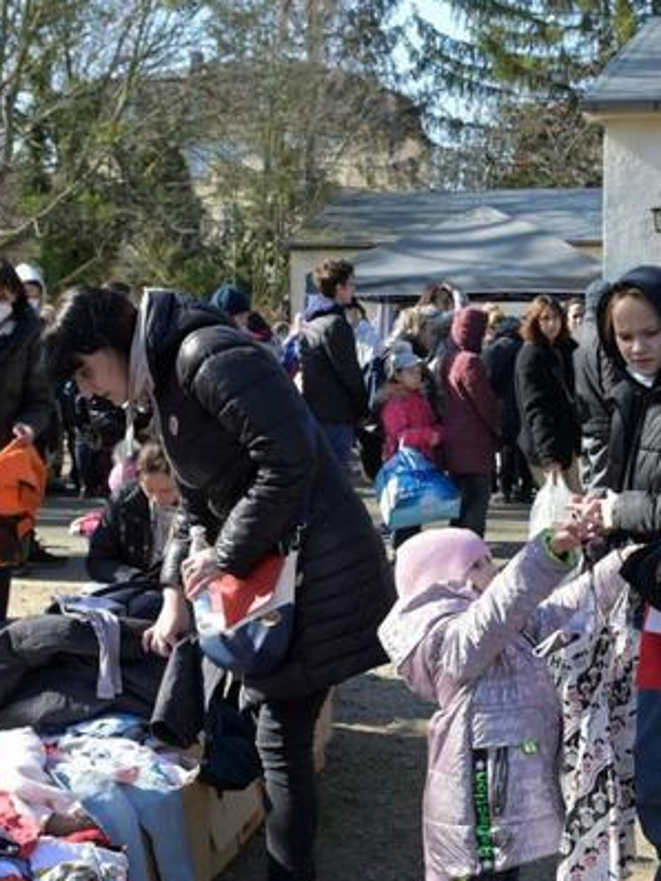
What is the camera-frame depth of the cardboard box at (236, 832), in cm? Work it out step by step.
Edge pixels: (216, 794), (224, 869)
Real size across the view ≈ 22.4 cm
Size in the image = √((224 - 216)² + (869 - 794)²) = 75 px
Focal length ≈ 1450 px
Distance = focal length × real size / size in the image = 1450 × 22.4 / 75 = 433.1 cm
